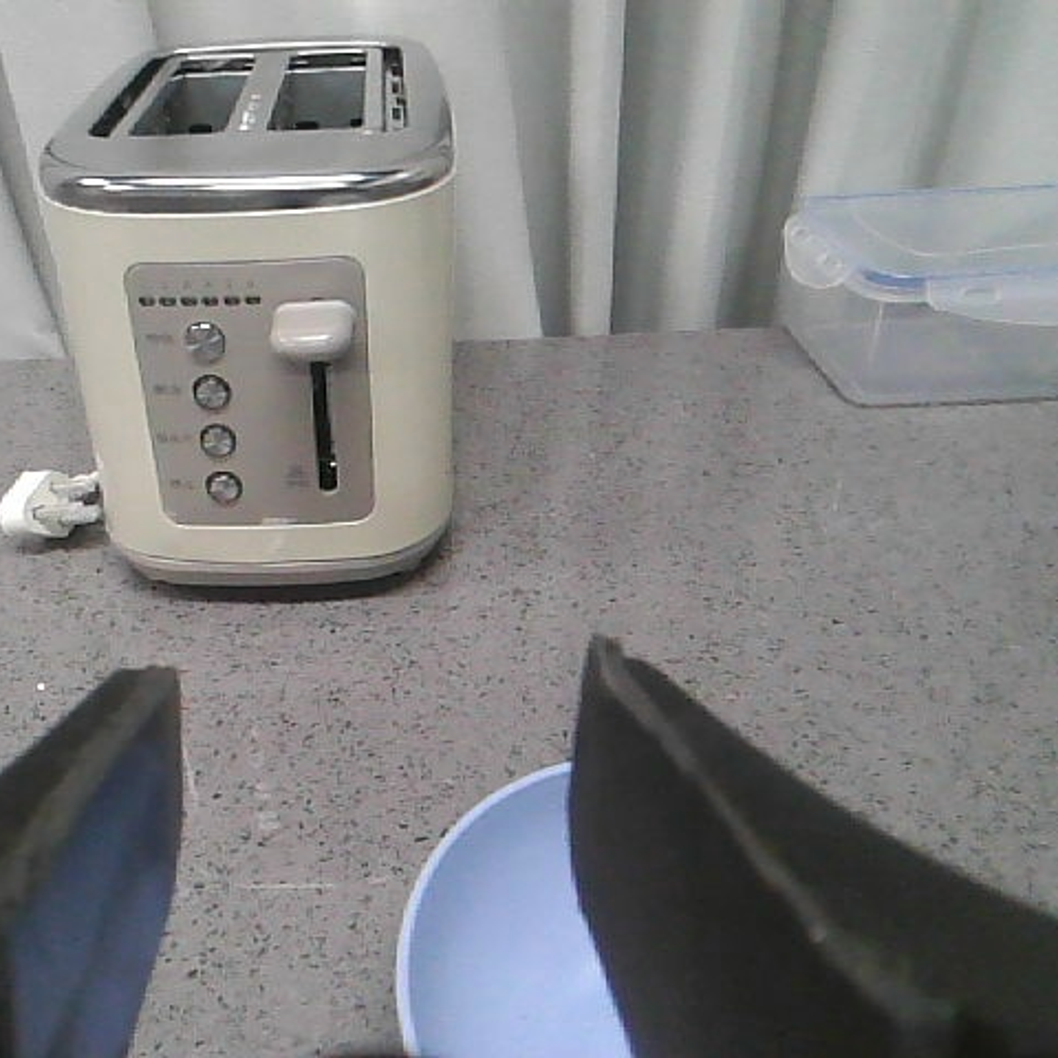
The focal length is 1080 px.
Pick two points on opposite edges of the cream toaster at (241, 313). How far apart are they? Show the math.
True size ≈ 14.1 cm
Edge pixels: (64, 319), (449, 308)
Size in the image = sqrt((449 - 64)^2 + (319 - 308)^2) = 385 px
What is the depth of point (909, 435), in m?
0.547
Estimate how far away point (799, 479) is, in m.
0.519
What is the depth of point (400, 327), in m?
0.385
